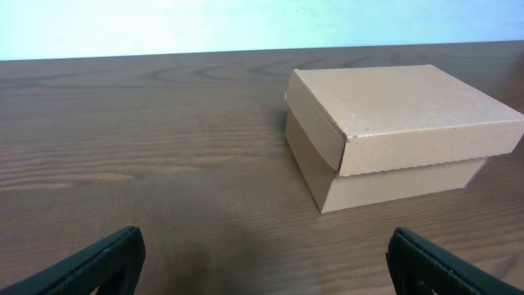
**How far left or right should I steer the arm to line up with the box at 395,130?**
My estimate is 11.0 centimetres to the right.

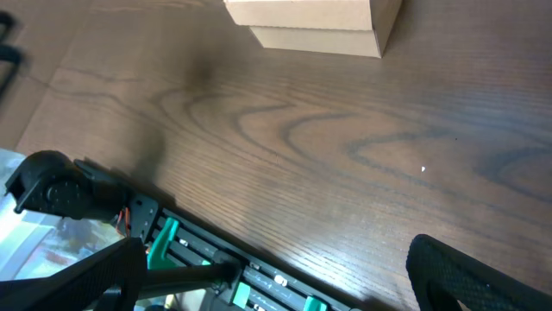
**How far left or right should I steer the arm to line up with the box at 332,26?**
My estimate is 6.7 centimetres to the right.

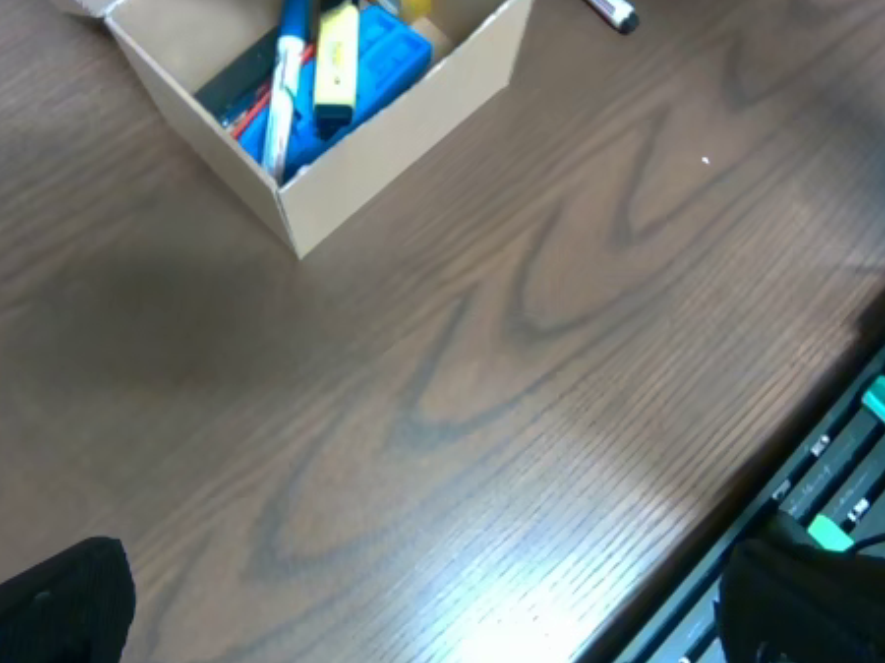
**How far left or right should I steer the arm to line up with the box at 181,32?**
My estimate is 14.0 centimetres to the left.

